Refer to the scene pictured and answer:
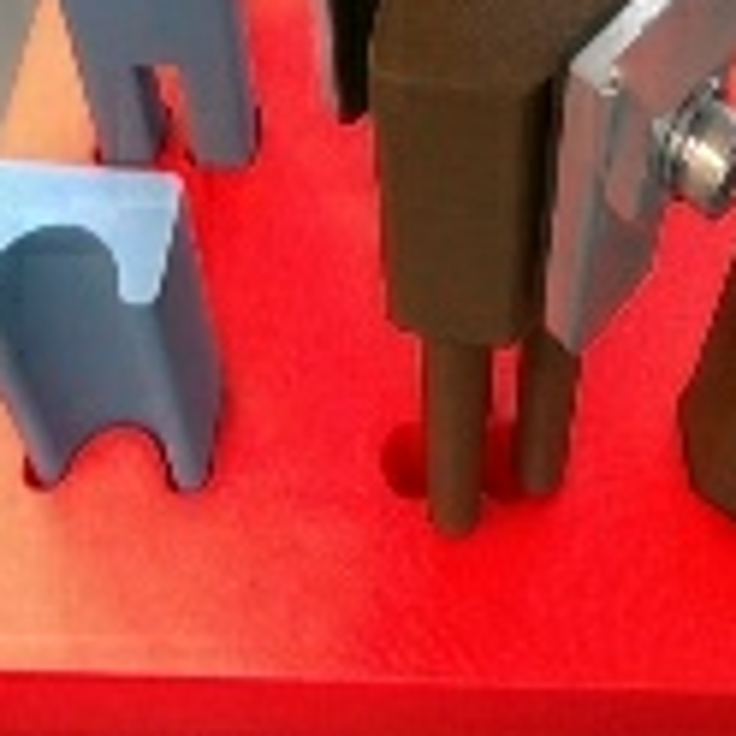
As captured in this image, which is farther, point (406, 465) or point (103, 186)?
point (406, 465)

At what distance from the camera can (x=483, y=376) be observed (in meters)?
0.17

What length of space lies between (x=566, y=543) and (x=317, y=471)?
0.182 feet

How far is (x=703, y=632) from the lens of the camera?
0.614ft

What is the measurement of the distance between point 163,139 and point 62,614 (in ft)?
0.32

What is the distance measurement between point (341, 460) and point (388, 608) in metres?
0.03

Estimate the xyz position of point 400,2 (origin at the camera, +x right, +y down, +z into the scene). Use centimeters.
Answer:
(0.4, -3.6, 12.2)

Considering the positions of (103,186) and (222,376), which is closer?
(103,186)

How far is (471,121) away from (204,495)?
0.11 metres

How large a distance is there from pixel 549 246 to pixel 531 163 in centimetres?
1.6

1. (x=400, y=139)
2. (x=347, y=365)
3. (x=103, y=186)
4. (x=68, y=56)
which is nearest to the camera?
(x=400, y=139)

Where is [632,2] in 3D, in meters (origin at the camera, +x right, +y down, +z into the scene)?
(0.033, -0.034, 0.112)

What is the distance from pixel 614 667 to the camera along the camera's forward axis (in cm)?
18.5

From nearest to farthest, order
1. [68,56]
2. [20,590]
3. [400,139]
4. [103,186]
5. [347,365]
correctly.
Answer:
[400,139] < [103,186] < [20,590] < [347,365] < [68,56]

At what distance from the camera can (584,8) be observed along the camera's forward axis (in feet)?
0.39

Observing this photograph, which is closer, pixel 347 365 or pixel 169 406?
pixel 169 406

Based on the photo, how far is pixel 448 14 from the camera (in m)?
0.12

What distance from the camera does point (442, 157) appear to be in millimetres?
122

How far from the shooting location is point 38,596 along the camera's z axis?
19.6 centimetres

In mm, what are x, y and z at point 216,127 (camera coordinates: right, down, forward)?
(-38, -46, 236)

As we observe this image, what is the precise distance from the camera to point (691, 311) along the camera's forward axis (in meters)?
0.22

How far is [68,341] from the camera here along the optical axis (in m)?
0.19

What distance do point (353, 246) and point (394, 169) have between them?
10.7cm
